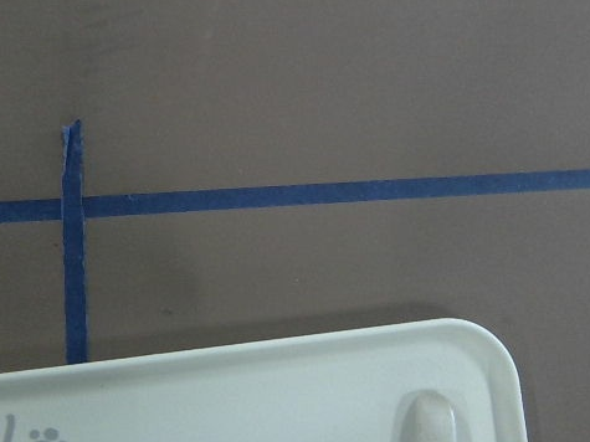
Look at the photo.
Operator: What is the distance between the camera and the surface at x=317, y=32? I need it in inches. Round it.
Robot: The depth is 11 inches.
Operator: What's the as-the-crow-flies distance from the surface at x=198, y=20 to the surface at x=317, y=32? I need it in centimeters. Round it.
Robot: Approximately 6 centimeters.
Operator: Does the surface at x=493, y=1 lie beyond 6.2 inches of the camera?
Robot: yes
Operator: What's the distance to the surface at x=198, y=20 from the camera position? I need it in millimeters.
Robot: The camera is 279 millimeters from the surface at x=198, y=20.
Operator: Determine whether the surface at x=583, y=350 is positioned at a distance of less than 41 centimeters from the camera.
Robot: yes
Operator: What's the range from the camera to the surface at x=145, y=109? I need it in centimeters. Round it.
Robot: About 27 centimeters from the camera.
